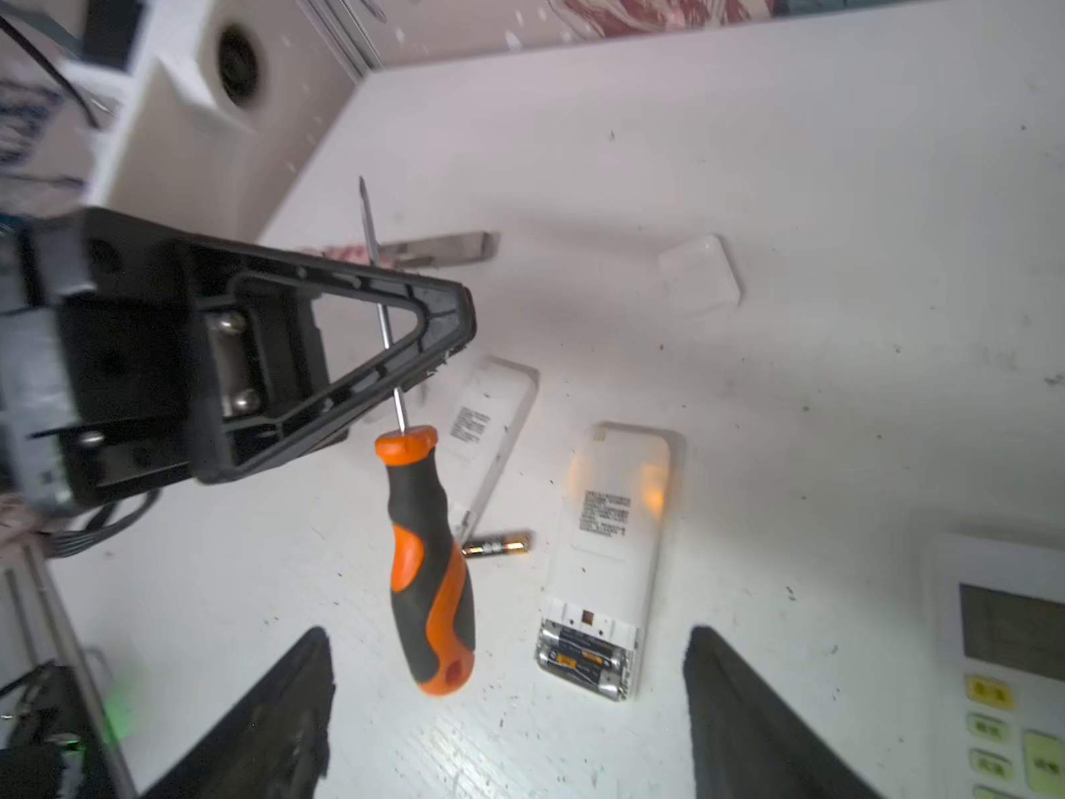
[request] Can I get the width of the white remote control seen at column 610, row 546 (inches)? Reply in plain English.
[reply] Something like 2.1 inches.
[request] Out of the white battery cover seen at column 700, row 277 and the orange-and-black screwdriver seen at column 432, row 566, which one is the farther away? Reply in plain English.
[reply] The white battery cover is more distant.
